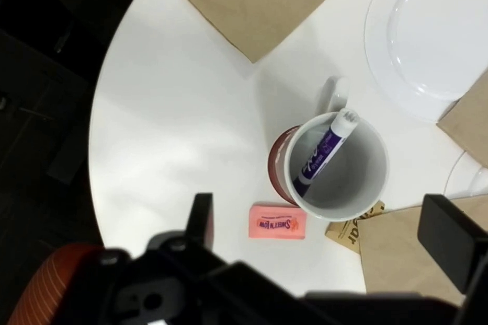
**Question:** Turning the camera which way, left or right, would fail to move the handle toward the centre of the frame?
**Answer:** Left.

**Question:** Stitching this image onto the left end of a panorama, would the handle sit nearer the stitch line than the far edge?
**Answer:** Yes.

